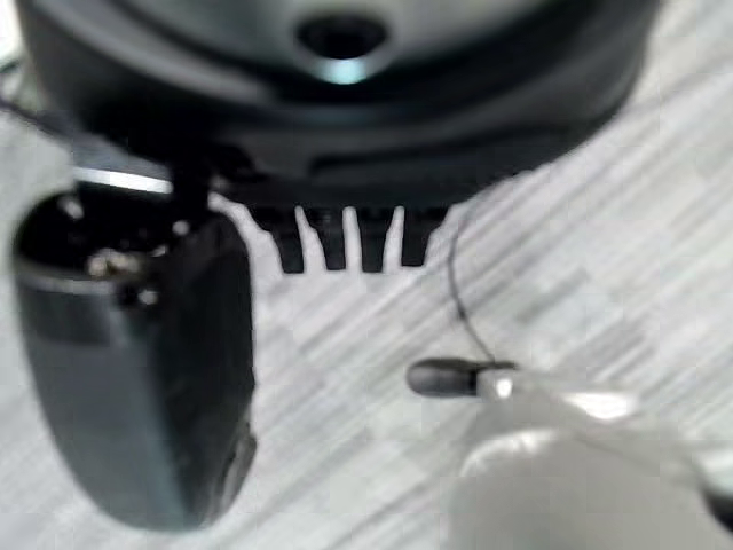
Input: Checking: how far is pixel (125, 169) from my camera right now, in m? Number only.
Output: 0.064
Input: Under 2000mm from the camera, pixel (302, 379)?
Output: Yes.
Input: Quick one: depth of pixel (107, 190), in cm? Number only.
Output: 6.5
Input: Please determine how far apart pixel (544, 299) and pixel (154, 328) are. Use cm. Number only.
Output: 65.2
